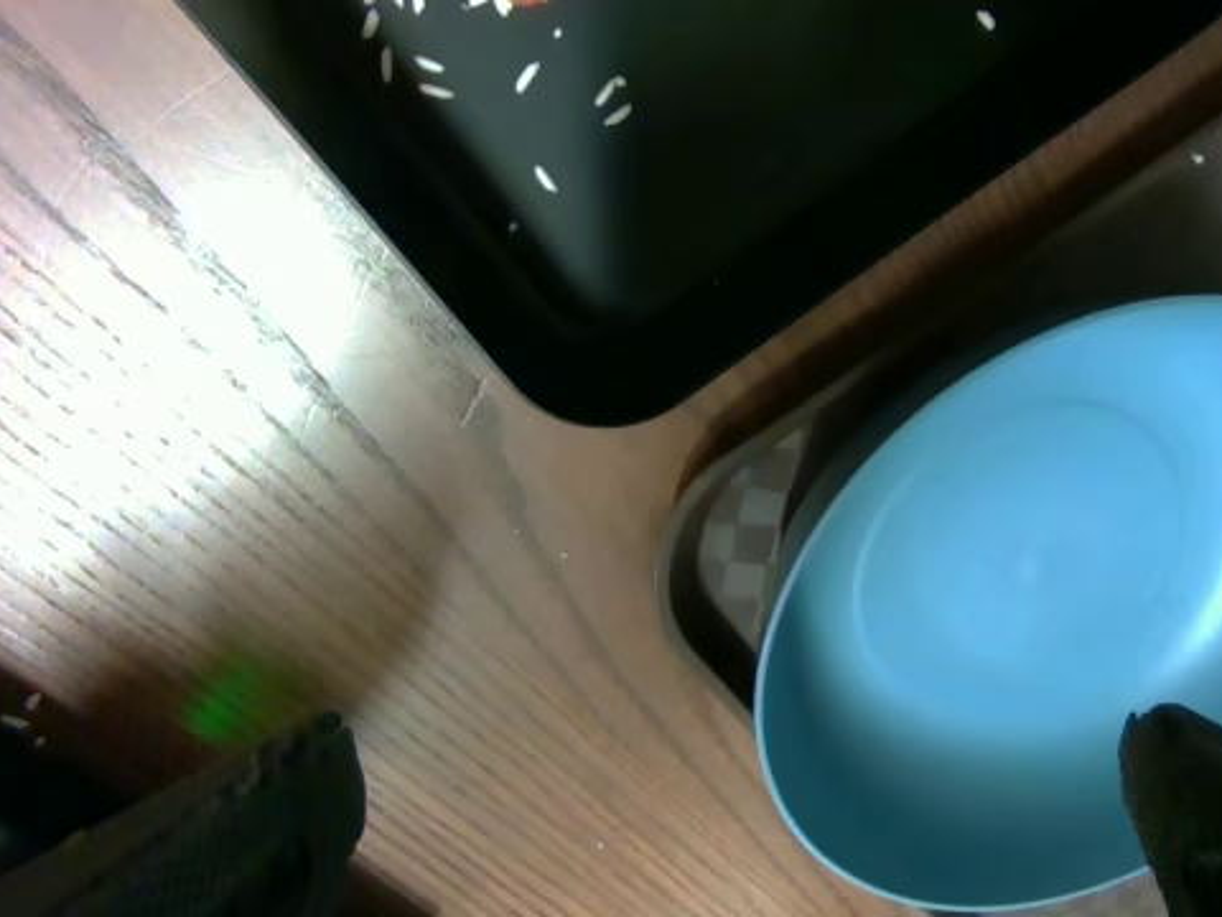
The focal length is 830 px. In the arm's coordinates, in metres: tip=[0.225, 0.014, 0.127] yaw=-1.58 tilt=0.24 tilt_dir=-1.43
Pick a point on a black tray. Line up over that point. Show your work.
Black tray: pixel (836, 113)
Spot straight below the gripper: (625, 427)
Offset right in the picture ≈ 0.057 m
Offset up in the picture ≈ 0.066 m
Picture right, in the arm's axes = (cos(yaw), sin(yaw)) = (cos(-1.58), sin(-1.58)) = (-0.009, -1.000)
Picture up, in the arm's axes = (-sin(yaw), cos(yaw)) = (1.000, -0.009)
Move = offset right × picture right + offset up × picture up = 0.057 × (-0.009, -1.000) + 0.066 × (1.000, -0.009) = (0.065, -0.058) m
Goal = tip + move = (0.225, 0.014) + (0.065, -0.058) = (0.290, -0.044) m
Distance to move = √(0.065² + (-0.058)²) = 0.087 m
Lined up before the move (within 0.02 m)? 0.087 ≥ 0.02, so no
